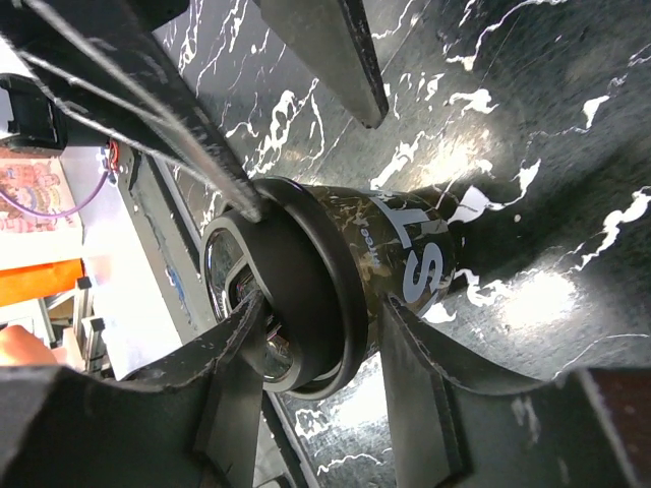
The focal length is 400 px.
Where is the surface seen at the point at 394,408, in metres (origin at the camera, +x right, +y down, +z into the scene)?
(0.018, 0.044, 0.109)

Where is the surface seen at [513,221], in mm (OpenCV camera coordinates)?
(83, -12, 180)

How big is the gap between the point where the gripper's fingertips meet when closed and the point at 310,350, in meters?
0.02

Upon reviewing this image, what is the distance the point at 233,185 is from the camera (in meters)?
0.12

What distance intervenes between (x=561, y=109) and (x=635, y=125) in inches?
1.02

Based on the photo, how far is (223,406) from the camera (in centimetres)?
7.7

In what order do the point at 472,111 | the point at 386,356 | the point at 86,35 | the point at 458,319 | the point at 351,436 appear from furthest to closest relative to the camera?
the point at 351,436
the point at 458,319
the point at 472,111
the point at 386,356
the point at 86,35

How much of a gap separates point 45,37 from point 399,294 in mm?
139

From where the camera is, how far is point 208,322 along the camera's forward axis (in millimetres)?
442

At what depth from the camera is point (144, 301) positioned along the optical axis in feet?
1.96

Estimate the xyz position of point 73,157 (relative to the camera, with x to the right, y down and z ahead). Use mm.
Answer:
(-522, -186, 805)

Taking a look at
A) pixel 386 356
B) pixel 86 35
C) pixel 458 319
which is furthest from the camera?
pixel 458 319

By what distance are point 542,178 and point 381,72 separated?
10.4cm

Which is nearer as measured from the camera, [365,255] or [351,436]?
[365,255]

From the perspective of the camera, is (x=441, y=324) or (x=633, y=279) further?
(x=441, y=324)

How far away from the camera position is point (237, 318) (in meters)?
0.11

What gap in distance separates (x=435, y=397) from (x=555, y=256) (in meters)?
0.13

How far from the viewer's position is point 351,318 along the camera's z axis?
128 mm

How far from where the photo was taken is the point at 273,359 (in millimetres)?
145

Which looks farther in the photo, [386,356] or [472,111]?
[472,111]

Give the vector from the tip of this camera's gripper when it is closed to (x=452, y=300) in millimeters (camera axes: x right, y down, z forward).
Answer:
(66, 8, 61)

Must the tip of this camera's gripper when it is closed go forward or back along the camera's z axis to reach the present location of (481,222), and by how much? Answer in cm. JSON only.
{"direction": "forward", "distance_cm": 4.2}

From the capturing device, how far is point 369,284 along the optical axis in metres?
0.14

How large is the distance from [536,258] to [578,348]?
4.1 cm

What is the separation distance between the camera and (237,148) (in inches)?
13.43

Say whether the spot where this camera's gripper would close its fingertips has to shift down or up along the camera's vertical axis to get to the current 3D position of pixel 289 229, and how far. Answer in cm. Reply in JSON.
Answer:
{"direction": "up", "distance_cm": 2.6}

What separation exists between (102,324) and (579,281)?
922mm
